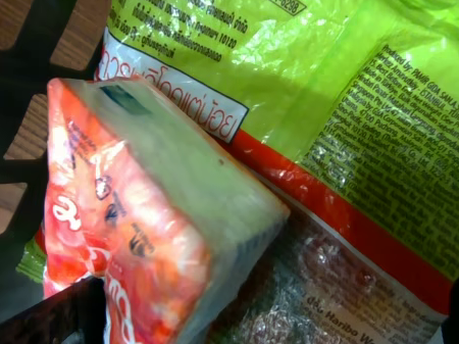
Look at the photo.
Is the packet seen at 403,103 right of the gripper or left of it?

right

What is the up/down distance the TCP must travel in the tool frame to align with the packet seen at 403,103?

53 mm up

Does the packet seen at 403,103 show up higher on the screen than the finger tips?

yes

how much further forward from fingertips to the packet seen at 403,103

9 mm

